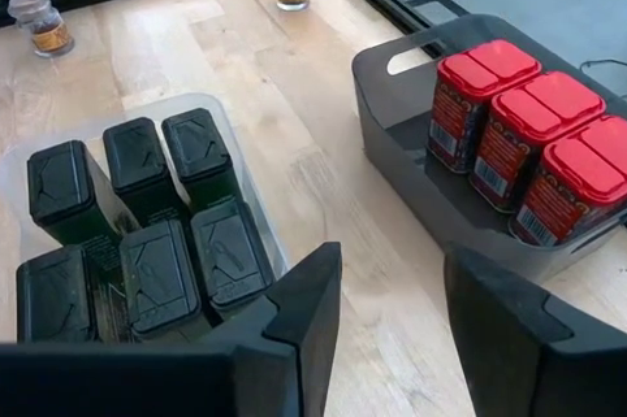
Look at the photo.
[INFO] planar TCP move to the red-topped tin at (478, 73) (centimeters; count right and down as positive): [8, -3]
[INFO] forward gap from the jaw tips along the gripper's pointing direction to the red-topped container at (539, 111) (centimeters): 17
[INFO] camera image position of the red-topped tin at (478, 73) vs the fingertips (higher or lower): higher
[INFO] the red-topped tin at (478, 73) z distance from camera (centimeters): 29
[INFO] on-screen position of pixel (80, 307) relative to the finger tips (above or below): below
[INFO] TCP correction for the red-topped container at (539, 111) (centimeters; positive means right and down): [11, -1]
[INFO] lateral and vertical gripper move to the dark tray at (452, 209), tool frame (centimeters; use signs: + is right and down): [5, 5]
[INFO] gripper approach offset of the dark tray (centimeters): 14
